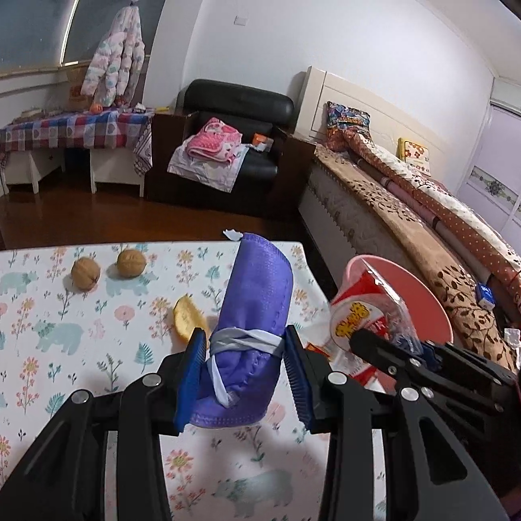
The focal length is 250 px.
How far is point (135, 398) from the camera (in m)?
0.07
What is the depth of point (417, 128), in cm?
160.2
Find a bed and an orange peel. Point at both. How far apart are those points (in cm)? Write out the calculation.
Bed: at (428, 208), depth ≈ 77.7 cm
Orange peel: at (188, 318), depth ≈ 25.2 cm
Gap in the image plane ≈ 85.9 cm
Depth gap = 77.7 − 25.2 = 52.5 cm
Distance = √(gap in the image plane² + depth gap²) = √(85.9² + 52.5²) = 100.7 cm
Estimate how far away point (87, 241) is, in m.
1.03
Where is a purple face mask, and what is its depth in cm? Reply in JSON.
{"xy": [254, 320], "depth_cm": 11.1}
